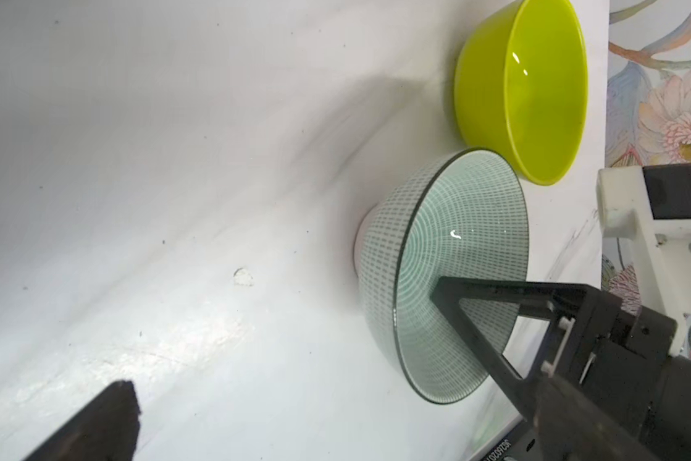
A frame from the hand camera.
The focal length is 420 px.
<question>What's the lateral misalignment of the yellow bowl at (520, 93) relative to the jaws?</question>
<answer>Right by 13.8 centimeters</answer>
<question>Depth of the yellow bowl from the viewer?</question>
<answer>30.9 centimeters</answer>
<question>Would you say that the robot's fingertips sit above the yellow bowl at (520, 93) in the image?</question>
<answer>No</answer>
